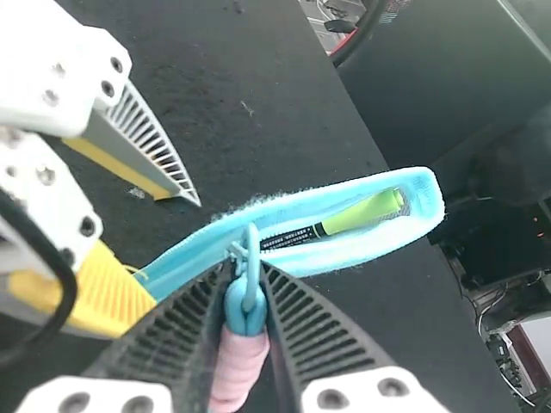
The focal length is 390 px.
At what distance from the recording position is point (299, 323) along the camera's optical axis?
3.88 inches

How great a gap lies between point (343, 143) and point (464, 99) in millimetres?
265

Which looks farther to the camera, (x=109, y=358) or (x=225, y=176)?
(x=225, y=176)

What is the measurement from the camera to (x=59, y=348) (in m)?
0.26

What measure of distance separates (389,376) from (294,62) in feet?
1.53

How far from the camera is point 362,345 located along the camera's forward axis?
0.290ft

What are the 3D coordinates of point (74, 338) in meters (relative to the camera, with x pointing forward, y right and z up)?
(0.266, -0.142, -0.090)

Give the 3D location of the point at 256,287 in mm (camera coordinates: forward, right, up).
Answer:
(115, -8, -24)

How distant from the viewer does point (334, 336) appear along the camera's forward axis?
9.2cm

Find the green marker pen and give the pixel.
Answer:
[362,213]

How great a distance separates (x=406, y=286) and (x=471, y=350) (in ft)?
0.34

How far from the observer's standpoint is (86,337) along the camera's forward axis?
0.885 ft

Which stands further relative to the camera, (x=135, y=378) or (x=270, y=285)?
(x=270, y=285)

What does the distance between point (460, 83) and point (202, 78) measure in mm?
414

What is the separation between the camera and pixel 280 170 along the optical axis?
1.334 feet

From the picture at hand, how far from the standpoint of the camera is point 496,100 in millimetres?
574

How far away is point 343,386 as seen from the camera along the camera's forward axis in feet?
0.25
